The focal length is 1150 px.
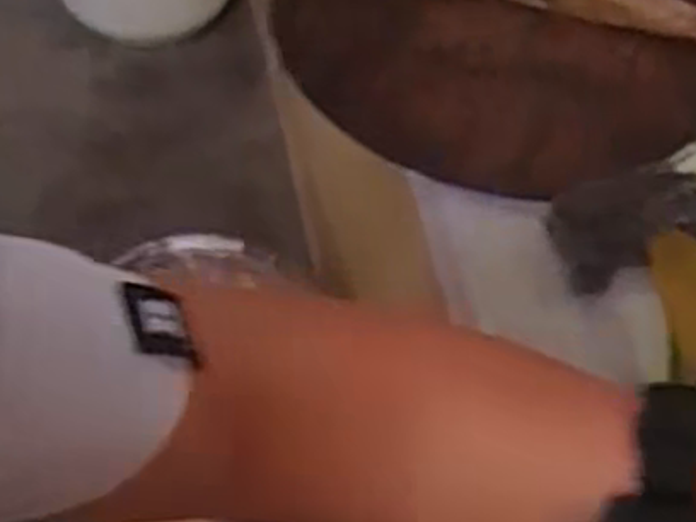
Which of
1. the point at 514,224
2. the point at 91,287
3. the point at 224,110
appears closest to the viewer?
the point at 91,287

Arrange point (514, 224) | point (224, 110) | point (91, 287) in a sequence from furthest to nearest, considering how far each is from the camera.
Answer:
point (224, 110) > point (514, 224) > point (91, 287)

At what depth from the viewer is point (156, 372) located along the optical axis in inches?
13.40

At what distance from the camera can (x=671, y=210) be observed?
0.73 metres

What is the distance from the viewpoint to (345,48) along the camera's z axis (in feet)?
2.82

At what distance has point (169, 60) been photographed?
196.1 cm

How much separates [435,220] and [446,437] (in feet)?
1.44

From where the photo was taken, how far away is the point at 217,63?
6.299 ft

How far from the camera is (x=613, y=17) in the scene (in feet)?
2.86

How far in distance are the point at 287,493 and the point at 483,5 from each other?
1.926ft

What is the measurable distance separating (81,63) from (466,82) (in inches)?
52.29

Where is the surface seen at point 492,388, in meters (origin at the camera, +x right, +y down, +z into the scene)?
(0.047, 0.042, 0.377)

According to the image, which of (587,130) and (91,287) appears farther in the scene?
(587,130)

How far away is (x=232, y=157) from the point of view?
1935mm

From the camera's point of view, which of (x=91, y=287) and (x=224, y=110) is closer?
(x=91, y=287)

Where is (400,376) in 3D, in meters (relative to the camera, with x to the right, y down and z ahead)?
(0.017, 0.037, 0.373)

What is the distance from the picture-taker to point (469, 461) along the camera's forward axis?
0.38 metres

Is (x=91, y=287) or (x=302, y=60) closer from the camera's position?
(x=91, y=287)

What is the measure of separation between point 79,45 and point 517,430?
178.3cm

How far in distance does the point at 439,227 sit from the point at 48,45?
1.41 meters

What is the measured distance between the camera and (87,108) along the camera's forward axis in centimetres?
204.9

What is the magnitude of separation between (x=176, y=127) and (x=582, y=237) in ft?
4.37

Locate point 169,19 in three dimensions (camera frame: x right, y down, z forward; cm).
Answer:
(-29.6, -40.2, 193.5)
